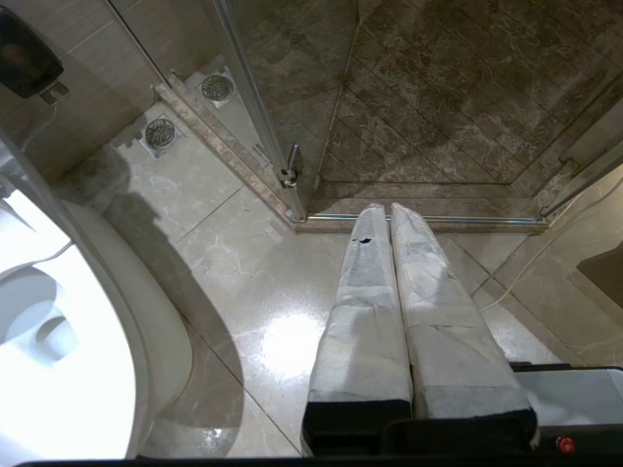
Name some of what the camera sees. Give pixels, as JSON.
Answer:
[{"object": "shower threshold", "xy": [433, 219]}]

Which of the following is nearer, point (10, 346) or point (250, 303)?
point (10, 346)

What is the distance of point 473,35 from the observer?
3.863ft

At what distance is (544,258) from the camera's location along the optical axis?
0.997 metres

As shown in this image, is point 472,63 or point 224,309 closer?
point 224,309

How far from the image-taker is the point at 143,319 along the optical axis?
0.864 meters

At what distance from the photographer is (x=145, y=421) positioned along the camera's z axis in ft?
2.078

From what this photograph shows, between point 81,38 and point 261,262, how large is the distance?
62.1cm

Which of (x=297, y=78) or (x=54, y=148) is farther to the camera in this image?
(x=54, y=148)

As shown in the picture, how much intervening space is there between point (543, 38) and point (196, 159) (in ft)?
3.394

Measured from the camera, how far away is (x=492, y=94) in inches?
44.02

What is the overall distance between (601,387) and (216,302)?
2.718 ft

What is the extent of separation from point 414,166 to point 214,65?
0.649 metres

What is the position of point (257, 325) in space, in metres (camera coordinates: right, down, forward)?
(-0.126, 0.221, 1.028)

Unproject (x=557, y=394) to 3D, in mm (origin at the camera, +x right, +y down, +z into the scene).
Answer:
(425, 279, 686)

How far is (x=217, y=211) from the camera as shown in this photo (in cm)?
112.5

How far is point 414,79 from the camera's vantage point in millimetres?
1154

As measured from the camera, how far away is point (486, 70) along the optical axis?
44.93 inches
